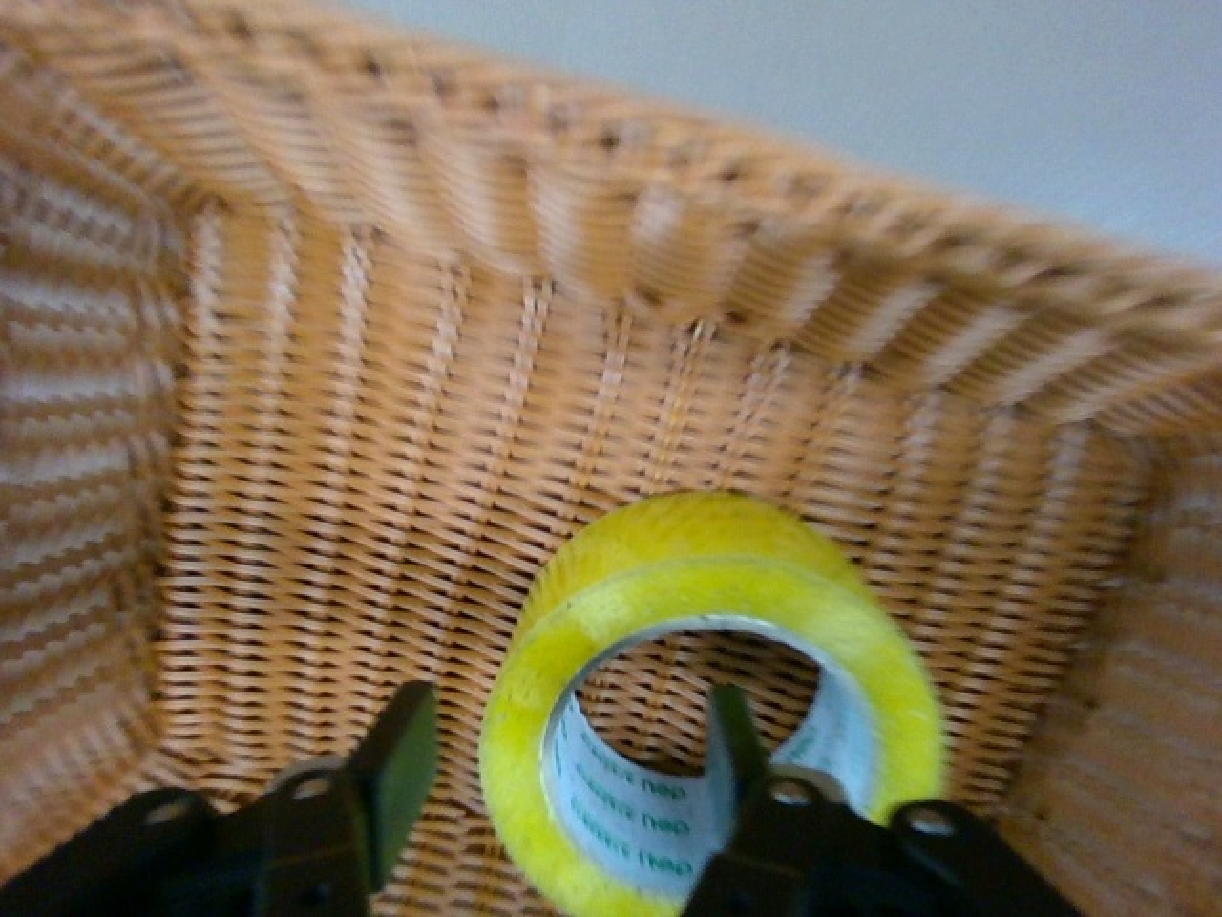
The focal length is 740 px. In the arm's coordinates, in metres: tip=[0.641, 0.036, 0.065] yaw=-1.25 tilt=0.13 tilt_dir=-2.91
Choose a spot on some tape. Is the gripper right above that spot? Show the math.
Tape: at (613, 835)
Going straight down, the gripper lands at: (574, 713)
Offset right in the picture ≈ 0.008 m
Offset up in the picture ≈ -0.045 m
Picture right, in the arm's axes = (cos(yaw), sin(yaw)) = (cos(-1.25), sin(-1.25)) = (0.315, -0.949)
Picture up, in the arm's axes = (-sin(yaw), cos(yaw)) = (0.949, 0.315)
Move = offset right × picture right + offset up × picture up = 0.008 × (0.315, -0.949) + (-0.045) × (0.949, 0.315) = (-0.040, -0.022) m
New position = tip + move = (0.641, 0.036) + (-0.040, -0.022) = (0.601, 0.014) m
Distance to move = √((-0.040)² + (-0.022)²) = 0.046 m
Lined up (within 0.02 m)? 0.046 ≥ 0.02, so no
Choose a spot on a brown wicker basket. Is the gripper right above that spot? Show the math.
Brown wicker basket: at (371, 306)
Going straight down, the gripper lands at: (574, 713)
Offset right in the picture ≈ -0.056 m
Offset up in the picture ≈ 0.097 m
Picture right, in the arm's axes = (cos(yaw), sin(yaw)) = (cos(-1.25), sin(-1.25)) = (0.315, -0.949)
Picture up, in the arm's axes = (-sin(yaw), cos(yaw)) = (0.949, 0.315)
Move = offset right × picture right + offset up × picture up = -0.056 × (0.315, -0.949) + 0.097 × (0.949, 0.315) = (0.074, 0.084) m
New position = tip + move = (0.641, 0.036) + (0.074, 0.084) = (0.715, 0.120) m
Distance to move = √(0.074² + 0.084²) = 0.112 m
Lined up (within 0.02 m)? 0.112 ≥ 0.02, so no
